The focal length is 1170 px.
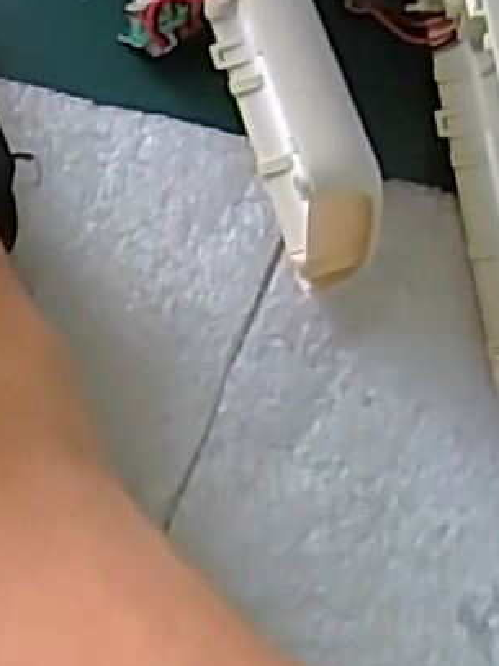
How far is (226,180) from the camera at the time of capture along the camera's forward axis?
0.228 meters

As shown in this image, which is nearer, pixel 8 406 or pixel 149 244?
pixel 8 406

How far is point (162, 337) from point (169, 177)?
1.34 inches

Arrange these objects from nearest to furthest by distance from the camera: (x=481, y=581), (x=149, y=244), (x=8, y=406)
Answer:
(x=8, y=406)
(x=481, y=581)
(x=149, y=244)

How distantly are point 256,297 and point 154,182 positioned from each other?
32 millimetres

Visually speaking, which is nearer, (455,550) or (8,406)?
(8,406)

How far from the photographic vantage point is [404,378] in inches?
8.40

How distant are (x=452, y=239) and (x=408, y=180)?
0.015 metres

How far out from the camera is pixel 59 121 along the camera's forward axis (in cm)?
23.4

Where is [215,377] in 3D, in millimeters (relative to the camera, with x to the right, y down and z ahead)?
(-6, 8, 214)

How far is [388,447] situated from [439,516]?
0.015m

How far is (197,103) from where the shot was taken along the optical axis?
0.768 ft

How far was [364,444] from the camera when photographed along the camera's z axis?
0.690ft

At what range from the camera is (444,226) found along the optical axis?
0.225m

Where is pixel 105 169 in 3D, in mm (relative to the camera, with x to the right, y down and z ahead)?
(-29, -33, 230)

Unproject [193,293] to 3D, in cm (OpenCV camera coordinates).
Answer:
(-1.0, -0.8, 21.9)

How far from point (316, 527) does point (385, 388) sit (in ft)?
0.091

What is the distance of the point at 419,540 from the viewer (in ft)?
0.671

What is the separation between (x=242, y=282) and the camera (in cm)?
22.0

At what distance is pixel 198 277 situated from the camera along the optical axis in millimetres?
220

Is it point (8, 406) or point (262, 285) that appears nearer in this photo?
point (8, 406)

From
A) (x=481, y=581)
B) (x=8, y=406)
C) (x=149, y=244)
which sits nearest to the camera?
(x=8, y=406)

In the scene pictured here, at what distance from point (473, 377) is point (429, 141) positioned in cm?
4.9
